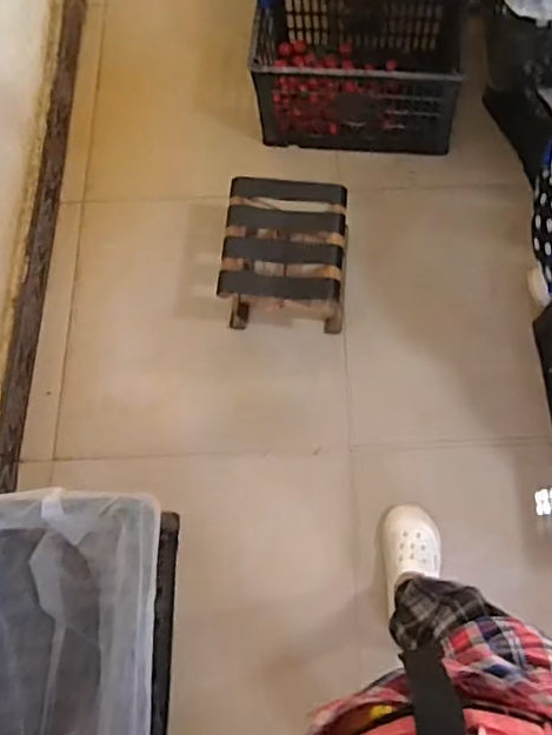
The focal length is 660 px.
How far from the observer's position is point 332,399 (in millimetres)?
1328

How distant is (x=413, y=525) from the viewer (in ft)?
3.88

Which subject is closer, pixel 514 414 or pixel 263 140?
pixel 514 414

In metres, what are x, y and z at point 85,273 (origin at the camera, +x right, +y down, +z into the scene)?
(-0.392, -0.202, 1.405)

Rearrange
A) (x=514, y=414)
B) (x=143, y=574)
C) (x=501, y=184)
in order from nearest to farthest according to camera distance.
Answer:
1. (x=143, y=574)
2. (x=514, y=414)
3. (x=501, y=184)

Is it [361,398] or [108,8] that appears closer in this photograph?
[361,398]

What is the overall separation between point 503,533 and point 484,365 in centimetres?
31.7

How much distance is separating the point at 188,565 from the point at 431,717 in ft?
3.05

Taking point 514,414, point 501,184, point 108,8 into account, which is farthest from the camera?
point 108,8

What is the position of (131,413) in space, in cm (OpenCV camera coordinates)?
(-27.5, 8.3, 132.1)

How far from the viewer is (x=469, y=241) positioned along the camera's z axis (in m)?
1.34

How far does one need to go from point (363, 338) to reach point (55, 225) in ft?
2.34

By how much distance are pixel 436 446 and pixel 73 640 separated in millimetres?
725

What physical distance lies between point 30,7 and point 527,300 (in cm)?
119.1

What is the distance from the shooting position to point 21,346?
4.378ft

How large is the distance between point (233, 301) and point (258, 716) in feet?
2.50

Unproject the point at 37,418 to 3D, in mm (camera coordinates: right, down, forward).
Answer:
(-457, 92, 1340)

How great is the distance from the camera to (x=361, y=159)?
1424 millimetres

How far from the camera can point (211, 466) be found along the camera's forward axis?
133.1cm

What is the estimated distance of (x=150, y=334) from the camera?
1.35 m

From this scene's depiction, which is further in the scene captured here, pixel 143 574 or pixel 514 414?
pixel 514 414

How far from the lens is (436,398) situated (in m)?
1.29

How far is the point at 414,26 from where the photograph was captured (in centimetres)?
136.6
